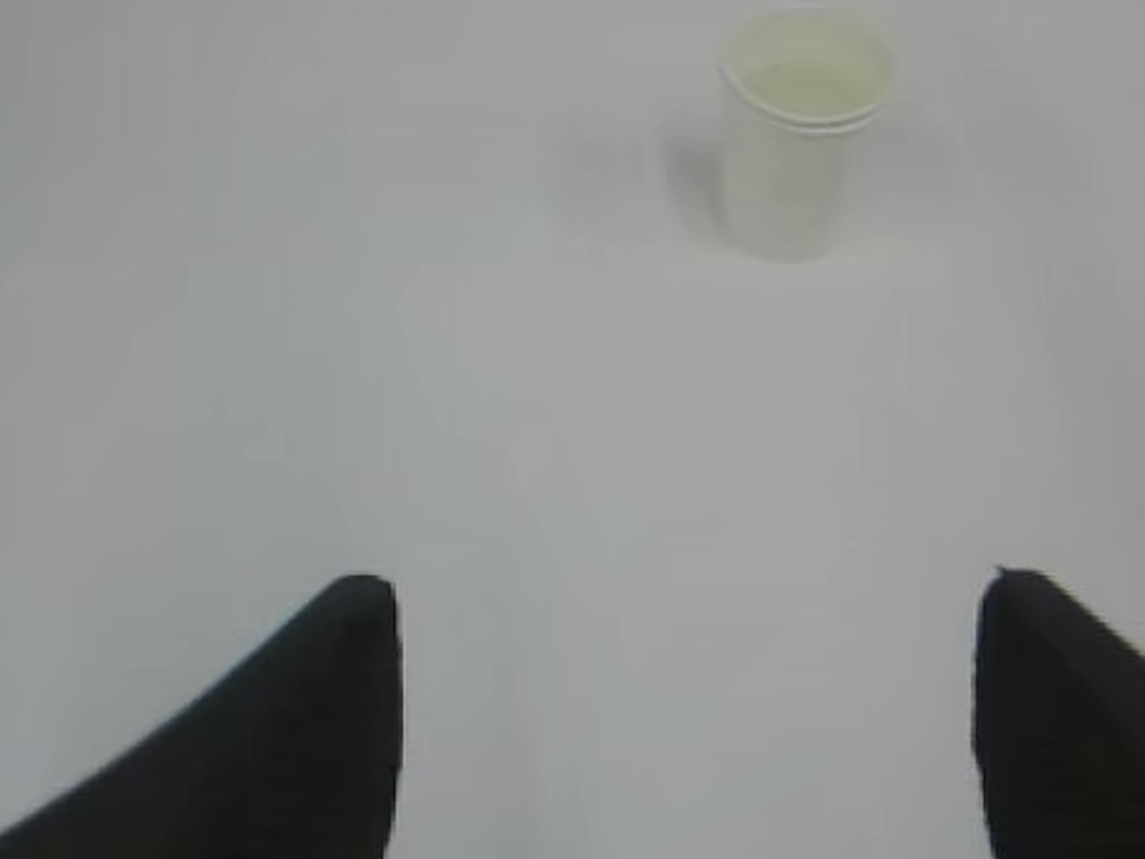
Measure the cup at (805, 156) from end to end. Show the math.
Physical span ≈ 10.5 cm
Opposite edges: (803, 260), (809, 9)
Span in pixels = √((809 − 803)² + (260 − 9)²) = 251 px
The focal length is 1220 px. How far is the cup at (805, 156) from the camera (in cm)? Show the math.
Depth = focal length × physical span / span in pixels = 1220 × 10.5 / 251 = 51.0 cm
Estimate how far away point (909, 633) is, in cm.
41.9
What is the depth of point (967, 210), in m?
0.561
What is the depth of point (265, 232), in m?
0.526
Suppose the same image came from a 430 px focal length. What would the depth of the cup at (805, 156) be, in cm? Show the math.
Depth = focal length × physical span / span in pixels = 430 × 10.5 / 251 = 18.0 cm
